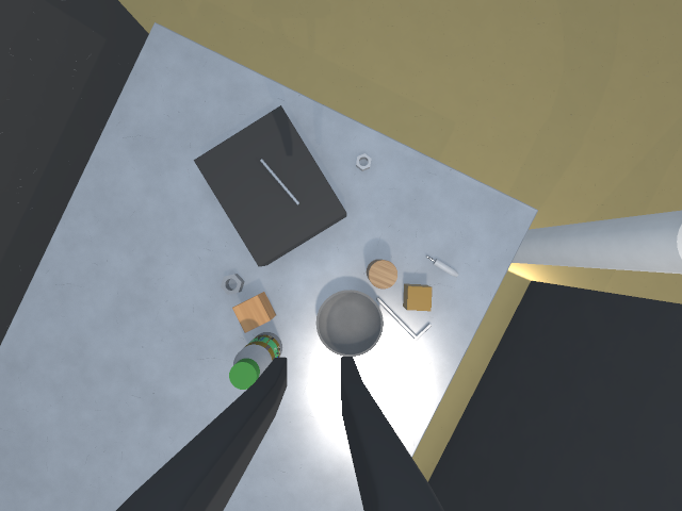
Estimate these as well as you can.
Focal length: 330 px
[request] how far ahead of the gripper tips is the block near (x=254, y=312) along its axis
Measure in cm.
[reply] 27.7 cm
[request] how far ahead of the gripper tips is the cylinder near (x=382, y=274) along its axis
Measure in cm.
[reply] 25.4 cm
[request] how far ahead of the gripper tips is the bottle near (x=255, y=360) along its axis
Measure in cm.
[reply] 22.5 cm
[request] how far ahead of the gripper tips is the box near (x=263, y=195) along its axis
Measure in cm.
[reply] 26.6 cm
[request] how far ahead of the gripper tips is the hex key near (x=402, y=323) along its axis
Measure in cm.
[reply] 30.1 cm
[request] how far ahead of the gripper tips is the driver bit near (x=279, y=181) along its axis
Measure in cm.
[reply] 26.2 cm
